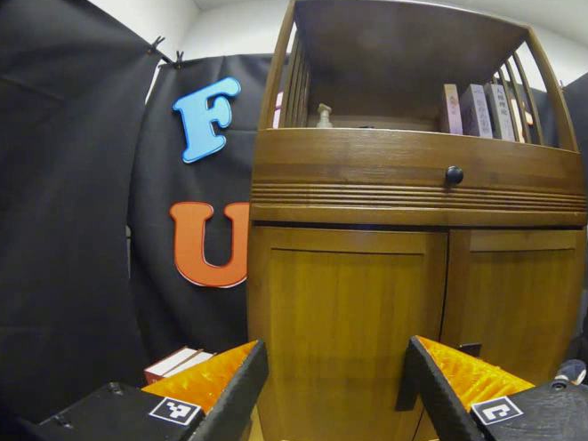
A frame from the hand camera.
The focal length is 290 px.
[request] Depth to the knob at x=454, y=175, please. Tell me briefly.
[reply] Maybe 0.318 m.
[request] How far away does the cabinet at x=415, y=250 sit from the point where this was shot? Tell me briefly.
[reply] Roughly 0.335 m.
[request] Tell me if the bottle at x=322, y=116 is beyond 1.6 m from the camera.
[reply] no
